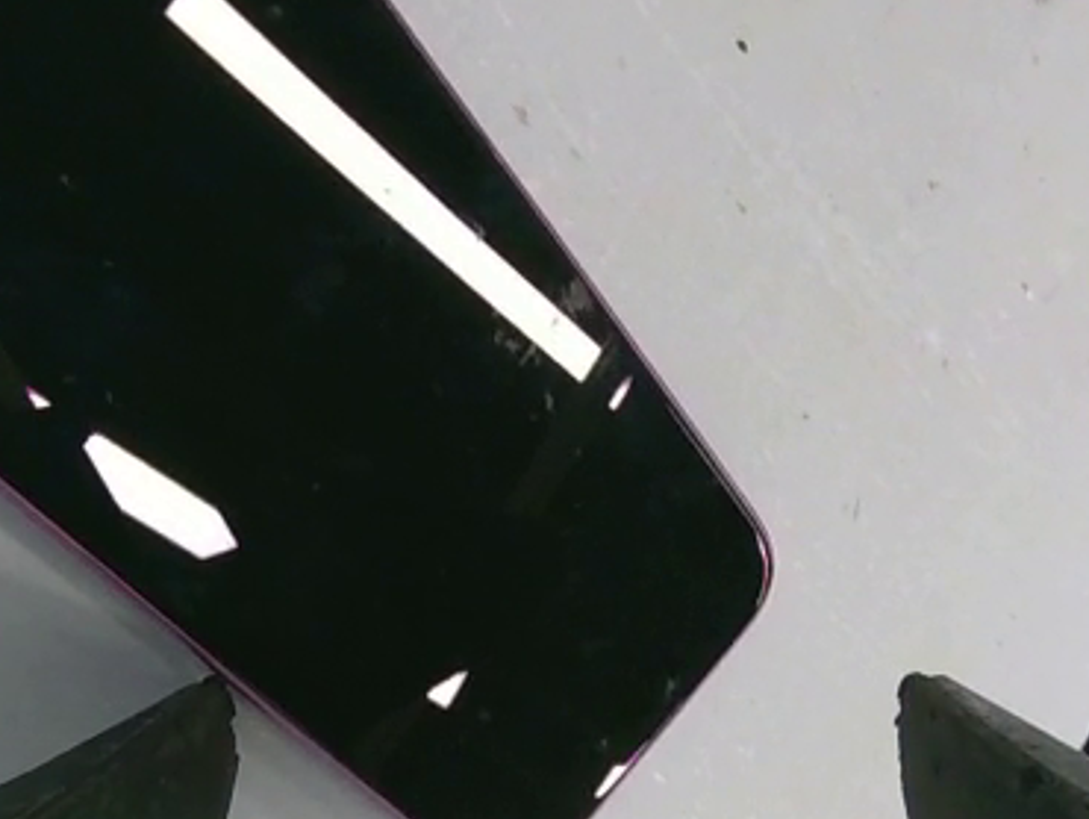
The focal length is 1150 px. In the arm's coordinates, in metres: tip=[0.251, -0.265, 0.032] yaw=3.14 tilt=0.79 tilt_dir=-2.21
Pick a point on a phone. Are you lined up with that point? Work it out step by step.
Phone: at (69, 125)
Spot straight below the gripper: (494, 652)
Gap right in the image: about -0.050 m
Gap up in the image: about 0.069 m
Image right, in the arm's axes = (cos(yaw), sin(yaw)) = (cos(3.14), sin(3.14)) = (-1.000, 0.002)
Image up, in the arm's axes = (-sin(yaw), cos(yaw)) = (-0.002, -1.000)
Move = gap right * image right + gap up * image up = -0.050 * (-1.000, 0.002) + 0.069 * (-0.002, -1.000) = (0.050, -0.069) m
Target = tip + move = (0.251, -0.265) + (0.050, -0.069) = (0.301, -0.334) m
Length of the move = sqrt(0.050^2 + (-0.069)^2) = 0.085 m
Lined up (within 0.02 m)? 0.085 >= 0.02, so no
